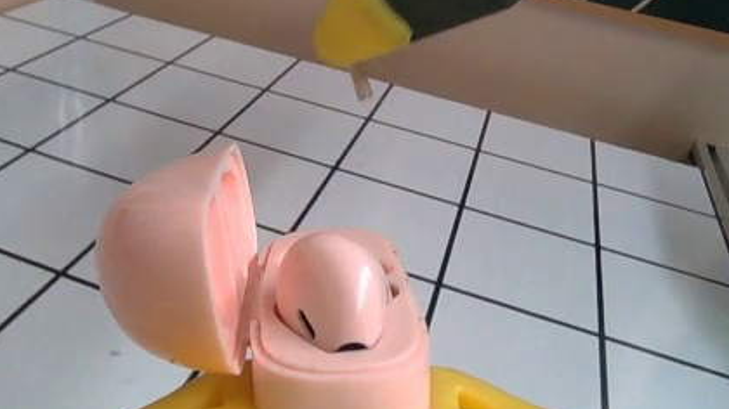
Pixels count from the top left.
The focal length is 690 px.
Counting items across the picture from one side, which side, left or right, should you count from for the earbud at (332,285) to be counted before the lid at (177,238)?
right
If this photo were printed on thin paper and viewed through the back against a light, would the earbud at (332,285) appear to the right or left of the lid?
left
